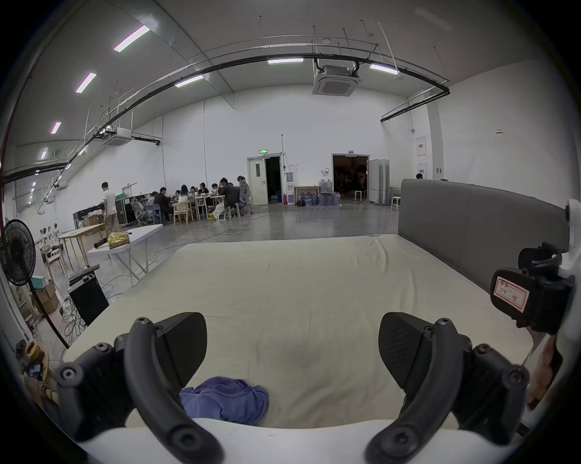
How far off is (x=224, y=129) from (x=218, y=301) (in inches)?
302.61

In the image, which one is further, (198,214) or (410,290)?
(198,214)

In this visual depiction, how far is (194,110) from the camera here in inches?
229.26

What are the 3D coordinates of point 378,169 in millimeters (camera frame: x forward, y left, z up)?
(5823, -3387, 2419)

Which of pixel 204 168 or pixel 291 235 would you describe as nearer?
pixel 291 235

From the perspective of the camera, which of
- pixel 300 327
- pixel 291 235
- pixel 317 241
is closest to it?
pixel 300 327

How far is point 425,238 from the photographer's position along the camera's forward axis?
3.316ft

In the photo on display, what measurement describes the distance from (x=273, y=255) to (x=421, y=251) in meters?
1.063

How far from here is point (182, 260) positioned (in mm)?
1113

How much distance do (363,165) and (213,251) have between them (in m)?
7.682

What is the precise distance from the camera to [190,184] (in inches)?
271.09

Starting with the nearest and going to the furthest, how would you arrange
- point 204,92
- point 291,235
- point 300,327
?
point 300,327 < point 291,235 < point 204,92

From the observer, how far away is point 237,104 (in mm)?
5842

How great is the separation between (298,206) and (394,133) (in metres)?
5.664

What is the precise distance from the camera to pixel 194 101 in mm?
5550

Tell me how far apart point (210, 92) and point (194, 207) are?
5.142 m

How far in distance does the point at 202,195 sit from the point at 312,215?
354.6cm

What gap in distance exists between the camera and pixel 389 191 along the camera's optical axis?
6.055m

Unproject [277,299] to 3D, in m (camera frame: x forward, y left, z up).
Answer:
(0.711, 0.060, -0.292)

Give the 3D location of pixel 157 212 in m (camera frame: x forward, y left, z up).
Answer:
(4.690, 4.529, 0.669)

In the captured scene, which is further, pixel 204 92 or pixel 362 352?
pixel 204 92

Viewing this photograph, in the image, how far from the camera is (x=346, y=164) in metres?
7.086

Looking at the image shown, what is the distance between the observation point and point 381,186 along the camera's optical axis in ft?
19.590
